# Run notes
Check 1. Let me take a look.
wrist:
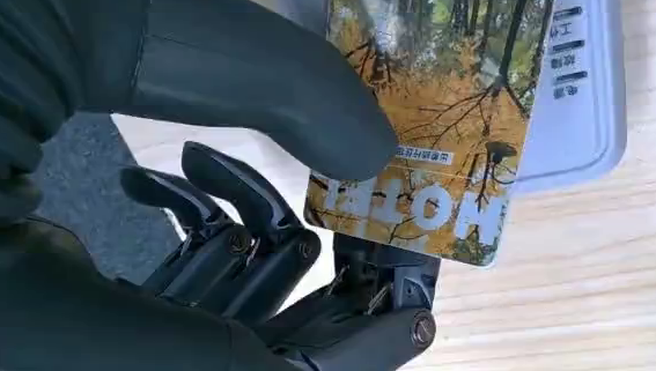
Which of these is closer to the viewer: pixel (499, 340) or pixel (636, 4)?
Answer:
pixel (636, 4)
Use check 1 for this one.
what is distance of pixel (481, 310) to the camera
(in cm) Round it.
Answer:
That's 21 cm.
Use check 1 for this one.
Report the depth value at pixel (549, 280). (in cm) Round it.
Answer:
I'd say 19 cm.
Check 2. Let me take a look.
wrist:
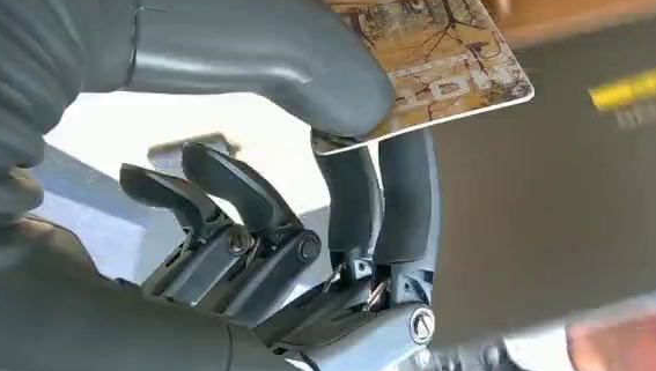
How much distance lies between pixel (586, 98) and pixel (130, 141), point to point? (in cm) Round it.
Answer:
It comes to 37 cm.
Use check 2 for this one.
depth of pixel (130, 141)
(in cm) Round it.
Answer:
It's 47 cm away.
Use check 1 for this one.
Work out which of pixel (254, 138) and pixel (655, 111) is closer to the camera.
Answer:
It looks like pixel (655, 111) is nearer.
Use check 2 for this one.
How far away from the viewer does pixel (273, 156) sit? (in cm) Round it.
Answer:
Maybe 52 cm.
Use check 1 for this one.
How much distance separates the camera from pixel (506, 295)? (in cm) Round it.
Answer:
Roughly 20 cm.
